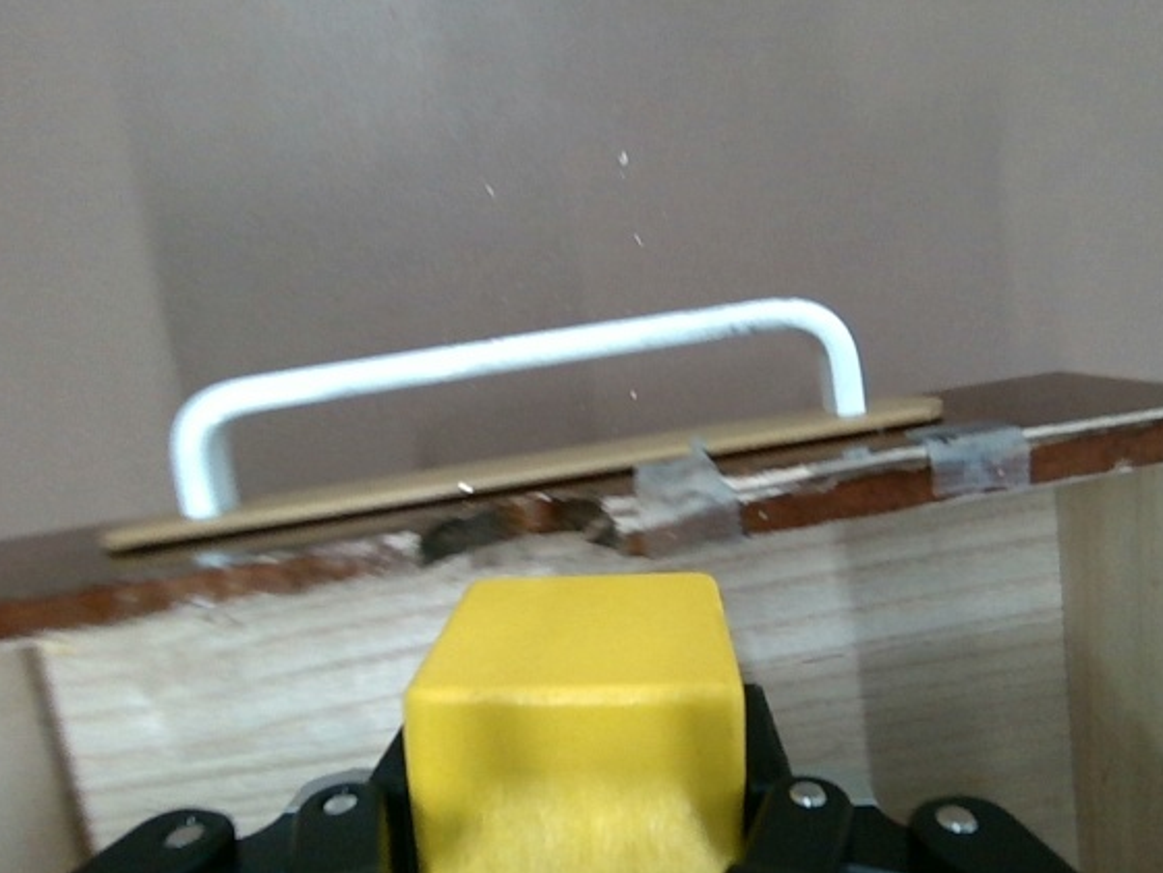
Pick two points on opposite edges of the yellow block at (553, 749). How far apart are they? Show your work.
Actual size: about 4.9 cm
Edge pixels: (407, 749), (743, 749)
Size in pixels = 743 - 407 = 336 px
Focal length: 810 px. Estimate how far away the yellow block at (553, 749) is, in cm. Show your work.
Distance from the camera = focal length * actual size / size in pixels = 810 * 4.9 / 336 = 11.8 cm
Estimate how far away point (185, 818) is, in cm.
10.8
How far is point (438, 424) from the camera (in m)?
0.339
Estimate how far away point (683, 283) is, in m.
0.333
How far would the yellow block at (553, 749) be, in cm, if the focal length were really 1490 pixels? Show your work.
Distance from the camera = focal length * actual size / size in pixels = 1490 * 4.9 / 336 = 21.7 cm
